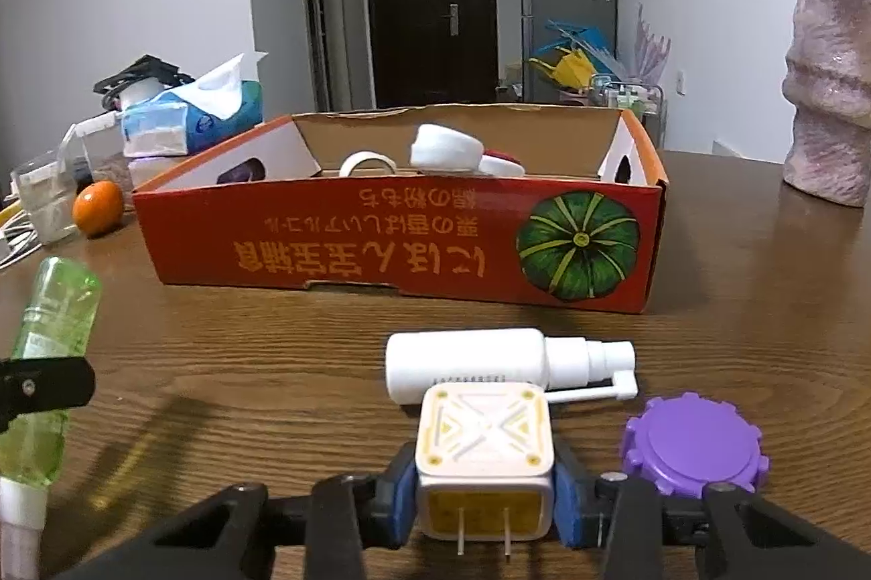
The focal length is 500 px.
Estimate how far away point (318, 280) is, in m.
0.275
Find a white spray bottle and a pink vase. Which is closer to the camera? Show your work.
White spray bottle: pixel (476, 366), depth ≈ 18.1 cm
Pink vase: pixel (839, 120), depth ≈ 37.6 cm
Depths: 18.1 < 37.6
Closer: white spray bottle
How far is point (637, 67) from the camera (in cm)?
209.1
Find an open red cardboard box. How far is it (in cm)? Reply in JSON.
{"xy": [384, 249], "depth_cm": 25.4}
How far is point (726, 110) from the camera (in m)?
1.220
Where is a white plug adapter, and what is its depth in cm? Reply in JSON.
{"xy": [484, 456], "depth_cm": 12.4}
